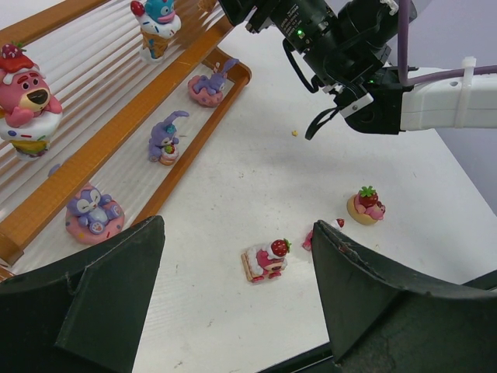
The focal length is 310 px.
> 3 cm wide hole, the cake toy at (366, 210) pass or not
no
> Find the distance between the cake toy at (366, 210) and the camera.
51.9 cm
